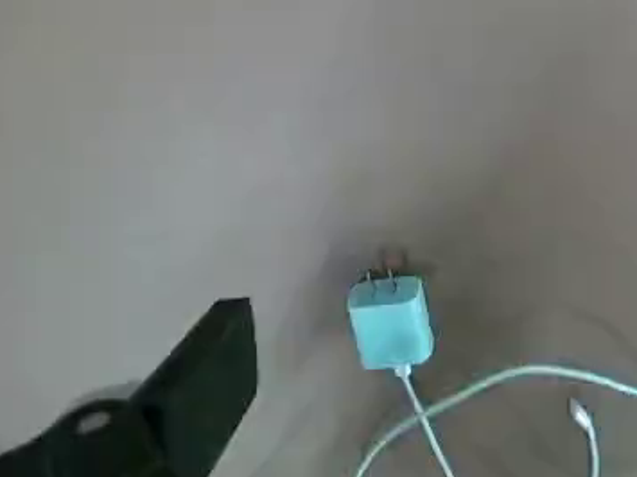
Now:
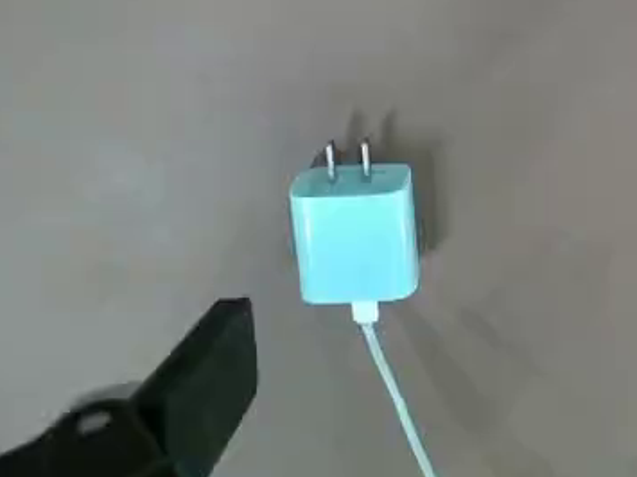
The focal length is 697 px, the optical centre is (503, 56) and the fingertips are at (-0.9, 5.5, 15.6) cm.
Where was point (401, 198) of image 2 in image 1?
[415, 301]
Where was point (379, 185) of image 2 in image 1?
[403, 292]
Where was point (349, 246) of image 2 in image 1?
[388, 330]
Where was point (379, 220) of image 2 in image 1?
[404, 316]
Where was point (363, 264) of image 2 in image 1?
[398, 341]
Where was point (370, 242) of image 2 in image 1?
[401, 326]
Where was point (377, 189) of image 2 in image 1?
[402, 295]
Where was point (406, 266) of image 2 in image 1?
[425, 338]
